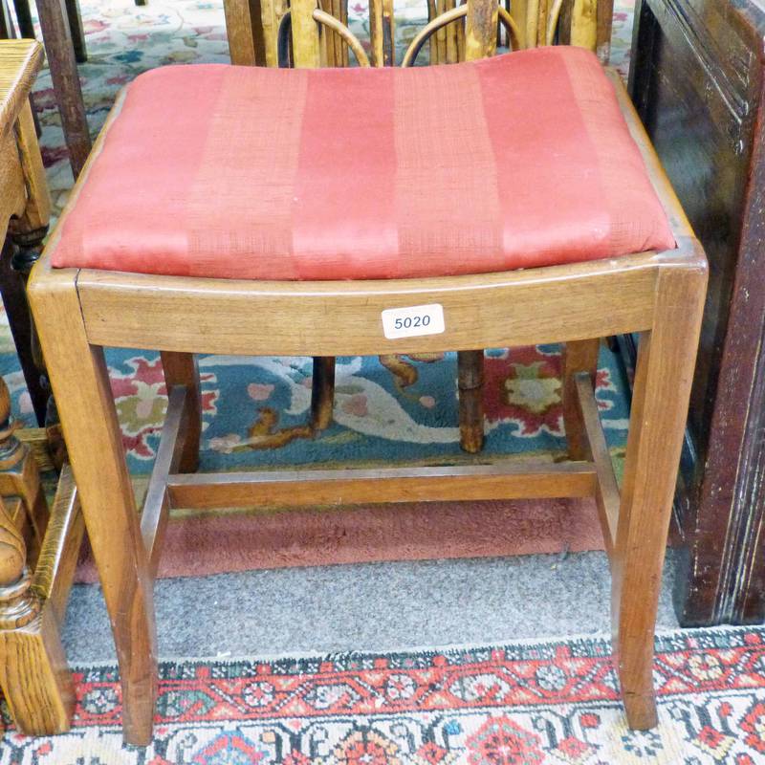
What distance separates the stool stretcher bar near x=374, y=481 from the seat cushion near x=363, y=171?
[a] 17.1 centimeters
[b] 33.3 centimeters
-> [b]
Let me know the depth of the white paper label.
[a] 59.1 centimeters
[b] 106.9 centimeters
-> [b]
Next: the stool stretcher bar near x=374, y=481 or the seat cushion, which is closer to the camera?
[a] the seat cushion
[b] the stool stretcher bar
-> [a]
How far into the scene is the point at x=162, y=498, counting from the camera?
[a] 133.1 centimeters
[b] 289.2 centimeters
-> [a]
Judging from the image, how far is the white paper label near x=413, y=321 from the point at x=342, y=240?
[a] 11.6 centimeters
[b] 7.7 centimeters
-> [b]
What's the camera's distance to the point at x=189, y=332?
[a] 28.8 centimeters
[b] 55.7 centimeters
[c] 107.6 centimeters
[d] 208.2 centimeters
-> [c]
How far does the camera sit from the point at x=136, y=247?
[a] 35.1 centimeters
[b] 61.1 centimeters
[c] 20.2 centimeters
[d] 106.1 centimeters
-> [d]
